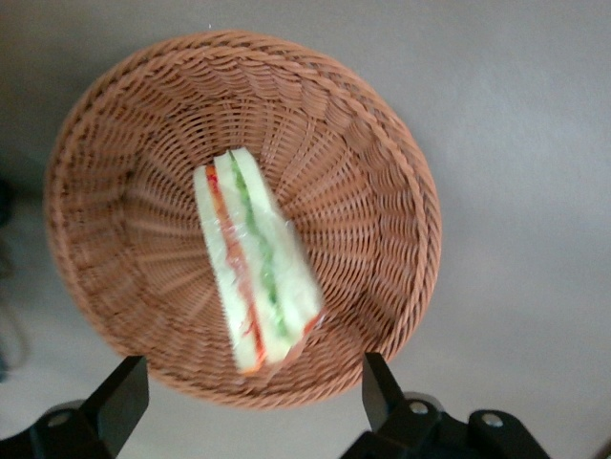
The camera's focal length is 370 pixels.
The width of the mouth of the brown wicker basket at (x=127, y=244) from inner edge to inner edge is 272 millimeters.
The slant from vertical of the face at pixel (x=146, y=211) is 86°.
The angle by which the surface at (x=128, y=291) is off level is 57°.
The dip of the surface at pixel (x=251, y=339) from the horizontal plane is 25°.
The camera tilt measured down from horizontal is 70°.
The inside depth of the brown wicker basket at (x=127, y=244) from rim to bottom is 41 millimeters.
